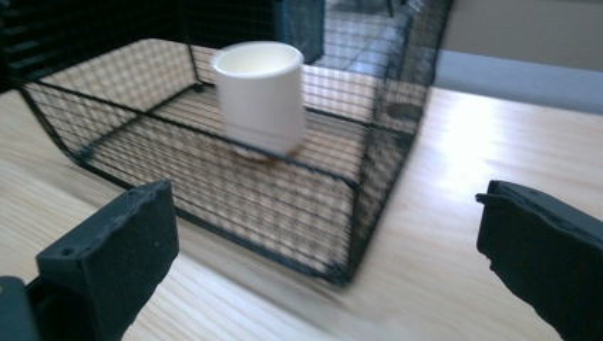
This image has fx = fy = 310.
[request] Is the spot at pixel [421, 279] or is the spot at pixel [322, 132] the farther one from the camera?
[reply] spot at pixel [322, 132]
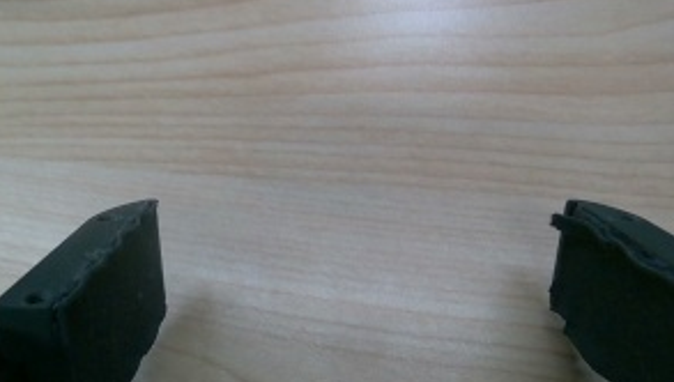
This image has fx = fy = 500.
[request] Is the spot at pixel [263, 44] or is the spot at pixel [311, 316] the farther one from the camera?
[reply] spot at pixel [263, 44]
